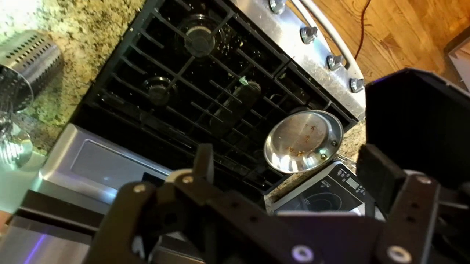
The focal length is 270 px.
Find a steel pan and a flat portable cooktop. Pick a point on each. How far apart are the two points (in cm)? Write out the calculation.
Steel pan: at (303, 137), depth ≈ 93.7 cm
Flat portable cooktop: at (322, 200), depth ≈ 113.7 cm
Gap in the image plane ≈ 29.9 cm
Depth gap = 113.7 − 93.7 = 20.0 cm
Distance = √(gap in the image plane² + depth gap²) = √(29.9² + 20.0²) = 36.0 cm
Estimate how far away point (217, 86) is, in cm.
78.7
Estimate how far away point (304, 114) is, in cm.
87.0
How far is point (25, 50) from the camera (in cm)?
58.4
